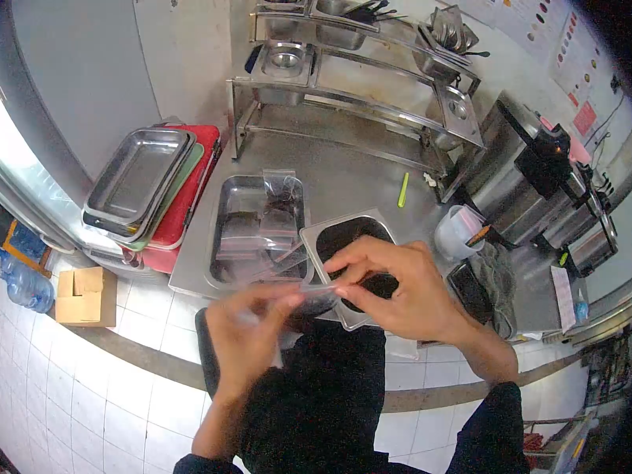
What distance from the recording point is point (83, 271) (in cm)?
88.4

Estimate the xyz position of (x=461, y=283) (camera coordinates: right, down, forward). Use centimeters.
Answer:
(35.5, 10.6, 50.4)

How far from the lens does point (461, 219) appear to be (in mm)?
513

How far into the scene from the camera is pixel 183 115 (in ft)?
2.196

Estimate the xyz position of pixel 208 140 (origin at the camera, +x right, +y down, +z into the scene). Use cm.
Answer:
(-27.0, -25.4, 54.6)

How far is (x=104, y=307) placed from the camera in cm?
99.8

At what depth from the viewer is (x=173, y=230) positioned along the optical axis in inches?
18.40

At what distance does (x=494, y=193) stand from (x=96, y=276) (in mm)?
1792

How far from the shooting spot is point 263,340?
0.205m

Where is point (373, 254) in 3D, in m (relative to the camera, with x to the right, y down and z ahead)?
(0.045, 0.013, 0.186)

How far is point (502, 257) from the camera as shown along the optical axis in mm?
567

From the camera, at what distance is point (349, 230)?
41.4 centimetres

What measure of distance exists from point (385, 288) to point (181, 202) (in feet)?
1.509

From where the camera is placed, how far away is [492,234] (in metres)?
0.601

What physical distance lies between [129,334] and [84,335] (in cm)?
47.4

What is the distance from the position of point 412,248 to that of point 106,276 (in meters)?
1.551

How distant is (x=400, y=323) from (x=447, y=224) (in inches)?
16.66
